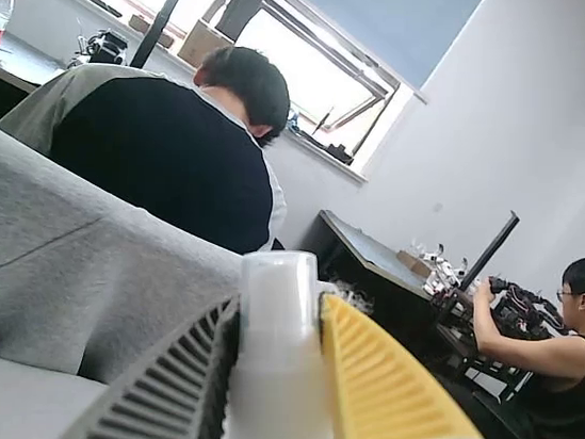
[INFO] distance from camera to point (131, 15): 2.0 meters
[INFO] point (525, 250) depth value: 3.2 meters
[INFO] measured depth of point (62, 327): 0.4 meters
